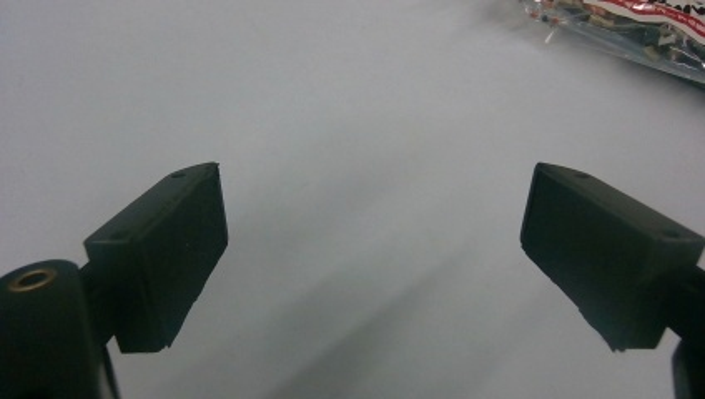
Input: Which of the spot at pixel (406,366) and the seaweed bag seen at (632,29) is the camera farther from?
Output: The seaweed bag seen at (632,29).
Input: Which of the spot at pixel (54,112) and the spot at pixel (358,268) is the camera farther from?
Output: The spot at pixel (54,112).
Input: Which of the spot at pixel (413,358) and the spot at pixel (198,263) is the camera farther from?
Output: The spot at pixel (413,358).
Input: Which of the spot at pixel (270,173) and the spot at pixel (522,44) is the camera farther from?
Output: The spot at pixel (522,44).
